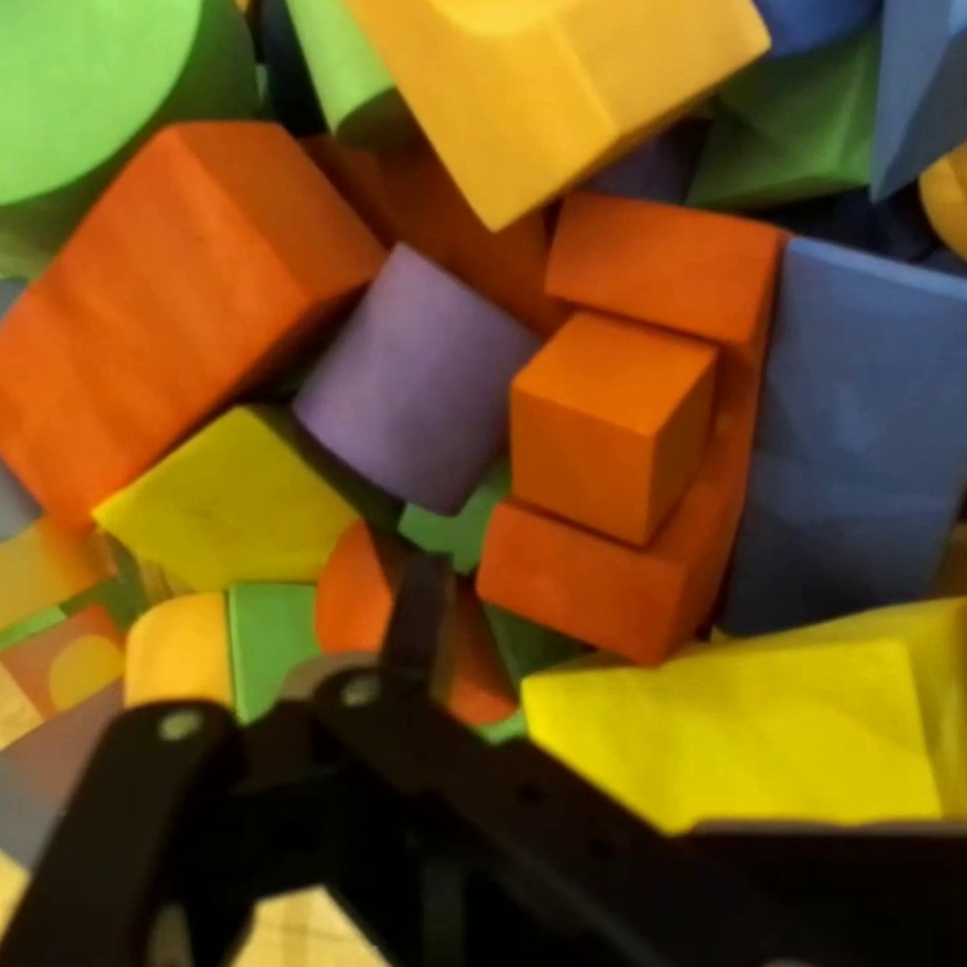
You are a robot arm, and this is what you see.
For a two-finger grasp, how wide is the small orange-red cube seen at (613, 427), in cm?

Around 3.3 cm.

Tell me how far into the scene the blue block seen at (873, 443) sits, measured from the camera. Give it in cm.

Around 15.9 cm.

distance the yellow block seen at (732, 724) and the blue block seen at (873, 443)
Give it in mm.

Around 51 mm.

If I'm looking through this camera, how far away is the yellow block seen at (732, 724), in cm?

Around 15.9 cm.

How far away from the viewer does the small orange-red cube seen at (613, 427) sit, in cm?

Around 15.0 cm.

